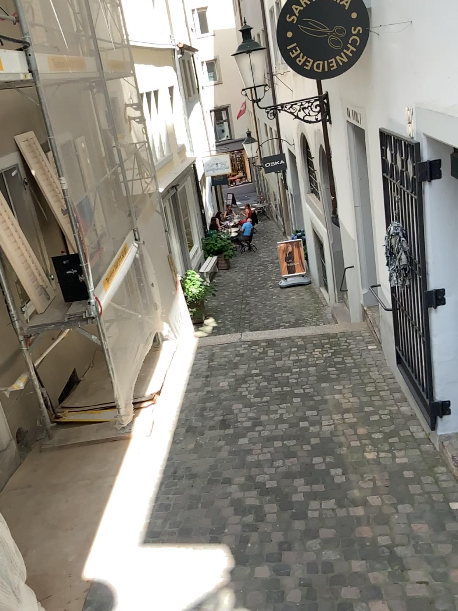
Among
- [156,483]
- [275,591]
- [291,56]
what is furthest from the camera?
[156,483]

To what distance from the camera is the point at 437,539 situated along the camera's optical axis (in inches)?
135

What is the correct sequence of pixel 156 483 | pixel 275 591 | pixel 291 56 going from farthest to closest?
pixel 156 483 → pixel 291 56 → pixel 275 591

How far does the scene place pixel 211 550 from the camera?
3.62m

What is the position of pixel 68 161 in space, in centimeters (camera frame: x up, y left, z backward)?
(118, 132, -476)

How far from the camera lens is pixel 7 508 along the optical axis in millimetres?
4410

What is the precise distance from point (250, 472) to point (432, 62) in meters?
3.03

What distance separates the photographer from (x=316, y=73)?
386 centimetres

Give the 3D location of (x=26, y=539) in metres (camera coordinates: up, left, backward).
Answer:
(-1.59, 1.37, -4.01)

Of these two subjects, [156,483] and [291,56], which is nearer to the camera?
[291,56]

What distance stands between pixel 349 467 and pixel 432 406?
74 cm

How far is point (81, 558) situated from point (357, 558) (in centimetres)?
169

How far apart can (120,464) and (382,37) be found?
12.3 feet

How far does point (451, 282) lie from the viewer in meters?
3.81

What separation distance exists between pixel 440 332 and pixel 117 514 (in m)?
2.55

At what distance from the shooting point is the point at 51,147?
4625 millimetres

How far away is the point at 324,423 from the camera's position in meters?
5.01

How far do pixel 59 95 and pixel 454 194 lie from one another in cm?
318

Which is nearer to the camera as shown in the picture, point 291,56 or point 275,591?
point 275,591

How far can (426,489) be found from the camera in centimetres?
390

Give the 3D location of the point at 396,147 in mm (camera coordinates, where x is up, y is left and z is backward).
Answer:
(1131, -1198, -4196)

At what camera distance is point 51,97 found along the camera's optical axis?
15.2 ft
